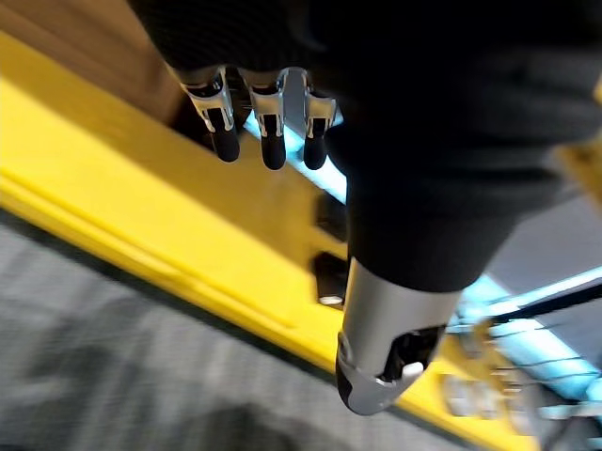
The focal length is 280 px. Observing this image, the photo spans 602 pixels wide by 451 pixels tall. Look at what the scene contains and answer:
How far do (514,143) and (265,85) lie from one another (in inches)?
3.97

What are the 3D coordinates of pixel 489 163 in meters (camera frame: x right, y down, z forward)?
(0.037, -0.014, 0.059)

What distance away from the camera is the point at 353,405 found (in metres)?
0.152

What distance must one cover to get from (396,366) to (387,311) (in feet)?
0.126

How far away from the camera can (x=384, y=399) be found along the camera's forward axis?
14.2 cm

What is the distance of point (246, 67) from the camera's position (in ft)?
0.238

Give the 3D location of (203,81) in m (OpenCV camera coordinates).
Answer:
(-0.039, -0.056, 0.106)

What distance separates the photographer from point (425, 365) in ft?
0.400

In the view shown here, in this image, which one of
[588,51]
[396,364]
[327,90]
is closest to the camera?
[588,51]

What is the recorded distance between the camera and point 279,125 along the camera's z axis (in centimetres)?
17.0

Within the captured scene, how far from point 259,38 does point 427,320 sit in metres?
0.096

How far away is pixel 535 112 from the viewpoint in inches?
2.02

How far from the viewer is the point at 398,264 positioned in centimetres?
8.2

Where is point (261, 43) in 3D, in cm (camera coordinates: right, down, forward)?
(-1.0, -4.2, 6.3)

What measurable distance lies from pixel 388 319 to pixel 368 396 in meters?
0.065

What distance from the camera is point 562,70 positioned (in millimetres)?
46

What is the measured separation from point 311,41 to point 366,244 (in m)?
0.053

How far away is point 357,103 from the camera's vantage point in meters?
0.062

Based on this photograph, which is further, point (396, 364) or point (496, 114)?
point (396, 364)

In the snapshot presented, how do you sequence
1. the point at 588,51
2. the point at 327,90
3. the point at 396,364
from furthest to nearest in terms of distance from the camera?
1. the point at 396,364
2. the point at 327,90
3. the point at 588,51

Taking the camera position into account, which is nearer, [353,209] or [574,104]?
[574,104]

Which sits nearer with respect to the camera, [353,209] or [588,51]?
[588,51]
